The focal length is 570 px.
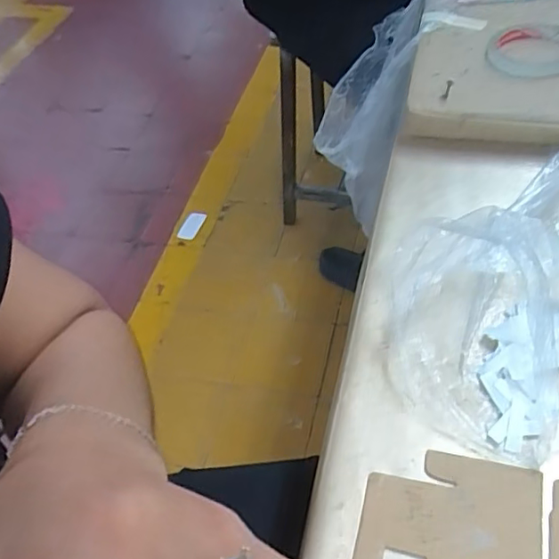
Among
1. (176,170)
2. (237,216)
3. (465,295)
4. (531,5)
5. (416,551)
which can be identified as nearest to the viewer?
(416,551)

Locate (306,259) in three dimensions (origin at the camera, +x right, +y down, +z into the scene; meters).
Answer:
(0.072, -0.051, 1.485)

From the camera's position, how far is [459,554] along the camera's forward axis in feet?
1.069

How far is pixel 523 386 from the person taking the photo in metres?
0.381

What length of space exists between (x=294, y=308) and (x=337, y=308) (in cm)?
11.9

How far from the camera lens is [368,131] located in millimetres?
772

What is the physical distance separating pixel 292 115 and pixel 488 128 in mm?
862

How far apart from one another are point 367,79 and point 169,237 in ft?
2.964

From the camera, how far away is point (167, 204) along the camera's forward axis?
5.609 feet

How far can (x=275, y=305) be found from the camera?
1435 millimetres

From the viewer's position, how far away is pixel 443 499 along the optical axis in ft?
1.135

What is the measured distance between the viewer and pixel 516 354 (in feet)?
1.299

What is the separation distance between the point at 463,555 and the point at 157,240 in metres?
1.381

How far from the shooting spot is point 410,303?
43.3 cm

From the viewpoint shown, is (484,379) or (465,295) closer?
(484,379)

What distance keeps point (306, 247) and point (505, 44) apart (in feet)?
2.999

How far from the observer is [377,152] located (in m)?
0.837

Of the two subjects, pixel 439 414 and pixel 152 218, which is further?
pixel 152 218

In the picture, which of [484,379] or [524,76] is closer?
[484,379]

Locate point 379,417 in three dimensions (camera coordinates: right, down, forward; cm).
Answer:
(7.1, 9.7, 39.5)

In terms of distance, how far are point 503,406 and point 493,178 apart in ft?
0.792

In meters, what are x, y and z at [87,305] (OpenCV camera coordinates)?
(-0.108, 0.015, 0.336)

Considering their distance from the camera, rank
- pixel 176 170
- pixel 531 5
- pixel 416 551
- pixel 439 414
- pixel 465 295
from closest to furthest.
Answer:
pixel 416 551 < pixel 439 414 < pixel 465 295 < pixel 531 5 < pixel 176 170
